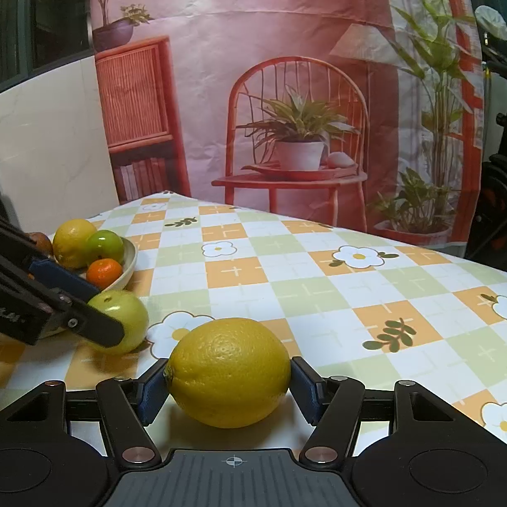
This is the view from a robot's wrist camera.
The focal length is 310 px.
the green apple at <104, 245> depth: 29.5 centimetres
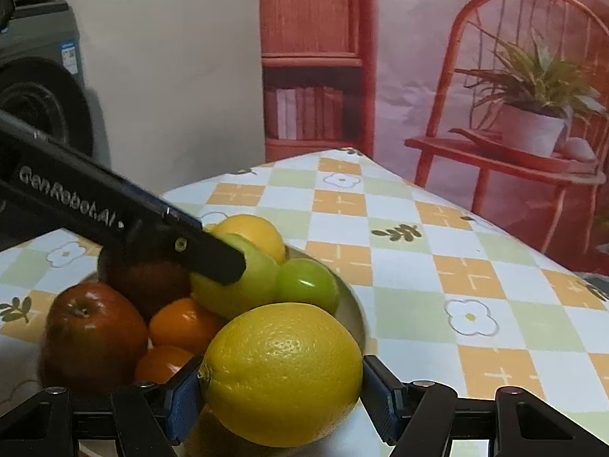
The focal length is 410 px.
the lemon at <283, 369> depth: 11.5 centimetres
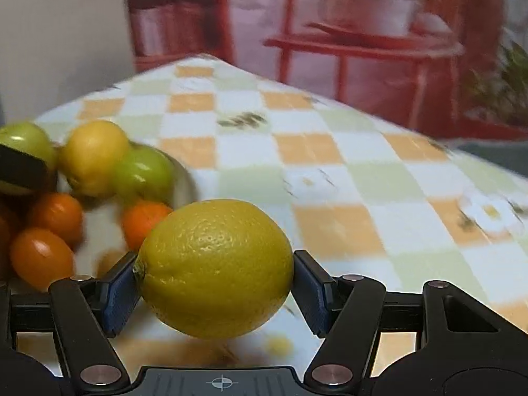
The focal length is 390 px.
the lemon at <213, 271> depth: 11.4 centimetres
